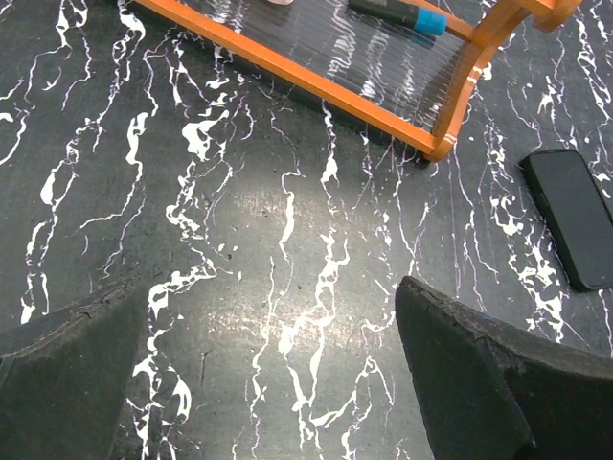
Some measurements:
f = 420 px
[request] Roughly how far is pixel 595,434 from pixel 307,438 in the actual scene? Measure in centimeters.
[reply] 28.1 cm
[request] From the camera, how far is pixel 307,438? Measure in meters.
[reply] About 0.308 m.
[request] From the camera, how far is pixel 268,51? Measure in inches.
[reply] About 15.5 in.
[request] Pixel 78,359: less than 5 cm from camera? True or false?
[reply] False
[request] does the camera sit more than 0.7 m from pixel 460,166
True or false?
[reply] False
